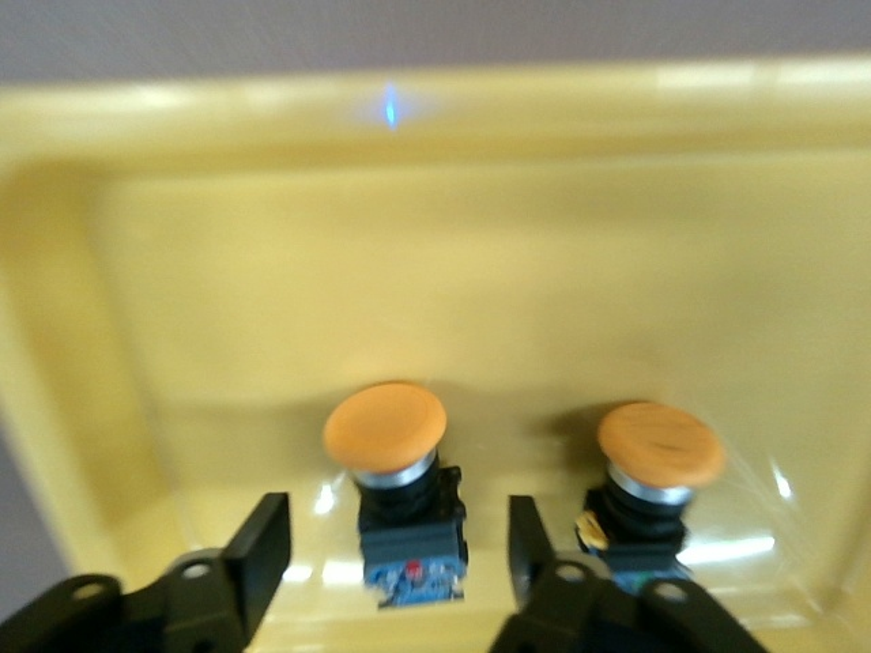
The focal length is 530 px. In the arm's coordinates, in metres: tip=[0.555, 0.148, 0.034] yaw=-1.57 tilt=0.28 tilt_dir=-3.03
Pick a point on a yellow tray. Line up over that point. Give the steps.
Yellow tray: pixel (546, 245)
Where the gripper would land: (404, 505)
Gap right in the image ~ 0.047 m
Gap up in the image ~ 0.078 m
Image right, in the arm's axes = (cos(yaw), sin(yaw)) = (cos(-1.57), sin(-1.57)) = (0.001, -1.000)
Image up, in the arm's axes = (-sin(yaw), cos(yaw)) = (1.000, 0.001)
Move = gap right * image right + gap up * image up = 0.047 * (0.001, -1.000) + 0.078 * (1.000, 0.001) = (0.078, -0.047) m
Goal = tip + move = (0.555, 0.148) + (0.078, -0.047) = (0.633, 0.101) m
Length of the move = sqrt(0.078**2 + (-0.047)**2) = 0.091 m
Lined up already (within 0.02 m)? 0.091 >= 0.02, so no
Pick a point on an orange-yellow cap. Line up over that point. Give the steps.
Orange-yellow cap: pixel (388, 425)
Where the gripper would land: (404, 505)
Gap right in the image ~ -0.004 m
Gap up in the image ~ 0.025 m
Image right, in the arm's axes = (cos(yaw), sin(yaw)) = (cos(-1.57), sin(-1.57)) = (0.001, -1.000)
Image up, in the arm's axes = (-sin(yaw), cos(yaw)) = (1.000, 0.001)
Move = gap right * image right + gap up * image up = -0.004 * (0.001, -1.000) + 0.025 * (1.000, 0.001) = (0.025, 0.004) m
Goal = tip + move = (0.555, 0.148) + (0.025, 0.004) = (0.580, 0.152) m
Length of the move = sqrt(0.025**2 + 0.004**2) = 0.025 m
Lined up already (within 0.02 m)? 0.025 >= 0.02, so no
